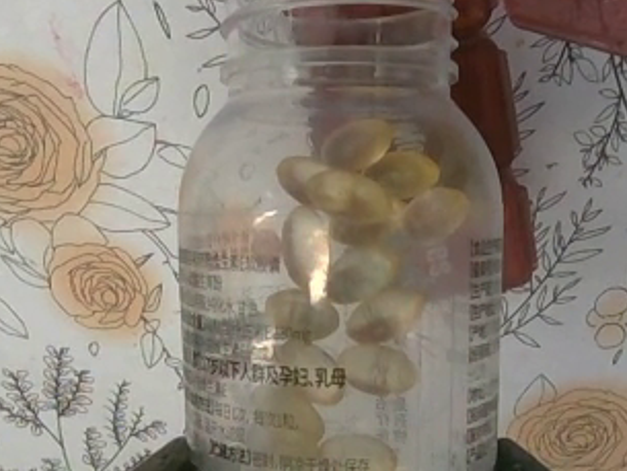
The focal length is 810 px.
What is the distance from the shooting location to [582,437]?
227mm

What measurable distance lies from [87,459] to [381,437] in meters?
0.162

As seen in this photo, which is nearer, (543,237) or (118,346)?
(543,237)

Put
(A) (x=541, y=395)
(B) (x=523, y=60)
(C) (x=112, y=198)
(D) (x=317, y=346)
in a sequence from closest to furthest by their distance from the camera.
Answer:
1. (D) (x=317, y=346)
2. (B) (x=523, y=60)
3. (C) (x=112, y=198)
4. (A) (x=541, y=395)

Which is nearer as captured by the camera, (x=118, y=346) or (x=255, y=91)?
(x=255, y=91)

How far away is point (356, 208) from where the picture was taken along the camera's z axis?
0.350 ft

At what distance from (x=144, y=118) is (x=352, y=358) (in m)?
0.103

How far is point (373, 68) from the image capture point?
0.113 metres

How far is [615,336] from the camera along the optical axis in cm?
21.0

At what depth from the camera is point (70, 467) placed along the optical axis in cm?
24.6

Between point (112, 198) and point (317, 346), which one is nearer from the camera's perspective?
point (317, 346)

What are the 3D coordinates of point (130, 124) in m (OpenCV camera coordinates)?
(-0.042, -0.025, 0.192)

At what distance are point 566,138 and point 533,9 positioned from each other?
0.039 metres

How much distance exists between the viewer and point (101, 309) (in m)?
0.217

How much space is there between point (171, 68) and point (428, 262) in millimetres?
98

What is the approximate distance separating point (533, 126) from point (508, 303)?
0.048 meters

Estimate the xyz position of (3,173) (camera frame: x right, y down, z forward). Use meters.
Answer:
(-0.075, -0.014, 0.200)

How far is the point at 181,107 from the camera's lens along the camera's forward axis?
0.189 metres

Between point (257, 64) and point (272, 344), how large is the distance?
1.53 inches

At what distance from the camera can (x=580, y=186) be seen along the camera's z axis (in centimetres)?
19.1

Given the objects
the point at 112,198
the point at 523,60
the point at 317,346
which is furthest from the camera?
the point at 112,198

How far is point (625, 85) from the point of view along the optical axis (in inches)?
7.07

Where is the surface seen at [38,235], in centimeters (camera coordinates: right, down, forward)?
(-6.9, 0.0, 20.7)
